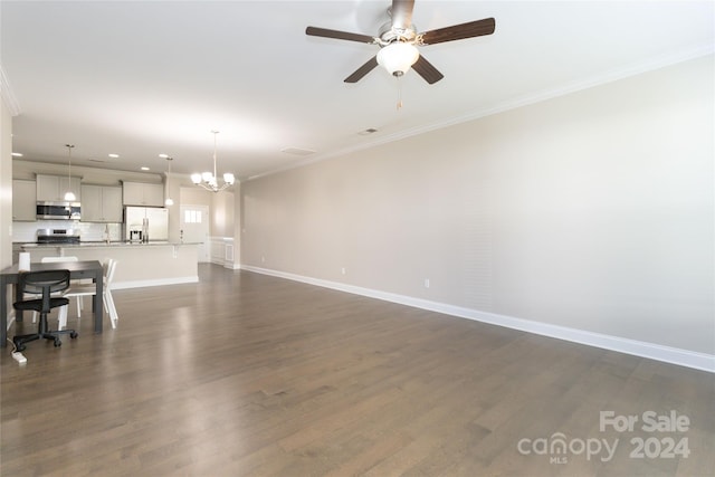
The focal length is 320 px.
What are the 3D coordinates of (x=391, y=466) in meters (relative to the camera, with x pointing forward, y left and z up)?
(1.69, -0.18, -1.22)

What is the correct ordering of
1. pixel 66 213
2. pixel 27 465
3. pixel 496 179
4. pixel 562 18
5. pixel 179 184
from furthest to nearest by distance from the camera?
pixel 179 184 > pixel 66 213 > pixel 496 179 > pixel 562 18 > pixel 27 465

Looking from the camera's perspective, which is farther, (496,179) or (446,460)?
(496,179)

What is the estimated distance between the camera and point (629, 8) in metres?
2.36

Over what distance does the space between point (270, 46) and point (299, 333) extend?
3.03 m

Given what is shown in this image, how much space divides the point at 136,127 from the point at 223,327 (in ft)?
11.3

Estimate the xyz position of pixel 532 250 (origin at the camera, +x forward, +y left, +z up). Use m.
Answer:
(3.92, -2.17, -0.15)

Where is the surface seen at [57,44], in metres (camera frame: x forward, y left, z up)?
(2.74, 2.60, 1.69)

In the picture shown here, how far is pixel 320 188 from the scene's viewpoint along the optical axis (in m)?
7.02

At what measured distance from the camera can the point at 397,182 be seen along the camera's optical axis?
545 cm

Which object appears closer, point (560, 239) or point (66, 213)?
point (560, 239)

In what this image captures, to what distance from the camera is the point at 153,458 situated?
1718 millimetres

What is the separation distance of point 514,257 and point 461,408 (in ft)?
7.94

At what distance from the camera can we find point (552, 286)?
12.4 feet

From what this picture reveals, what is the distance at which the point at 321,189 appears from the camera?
6988mm

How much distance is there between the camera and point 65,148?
607 cm

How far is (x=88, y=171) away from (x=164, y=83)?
20.5 ft

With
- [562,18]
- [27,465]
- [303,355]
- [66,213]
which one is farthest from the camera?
[66,213]

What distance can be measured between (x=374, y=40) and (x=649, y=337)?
378 centimetres

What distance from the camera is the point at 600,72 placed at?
3.30 m

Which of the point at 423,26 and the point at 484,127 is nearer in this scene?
the point at 423,26

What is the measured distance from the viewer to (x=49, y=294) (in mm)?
3365

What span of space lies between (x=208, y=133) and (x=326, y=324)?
365 centimetres
